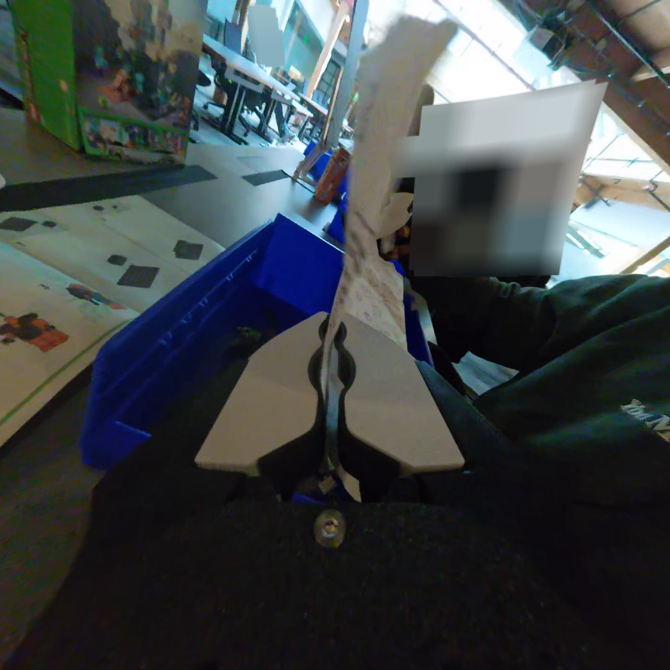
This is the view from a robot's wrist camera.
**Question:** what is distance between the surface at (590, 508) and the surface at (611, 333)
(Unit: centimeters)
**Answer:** 21.6

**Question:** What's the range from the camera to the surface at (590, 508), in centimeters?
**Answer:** 24.7

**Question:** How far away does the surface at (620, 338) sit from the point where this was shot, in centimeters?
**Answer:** 33.1

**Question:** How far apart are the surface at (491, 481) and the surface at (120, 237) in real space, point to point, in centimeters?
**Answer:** 40.0

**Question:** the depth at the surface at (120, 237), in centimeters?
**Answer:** 31.6

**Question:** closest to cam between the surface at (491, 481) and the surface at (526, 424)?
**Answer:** surface at (491, 481)

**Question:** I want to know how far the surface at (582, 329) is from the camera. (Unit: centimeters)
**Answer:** 39.1

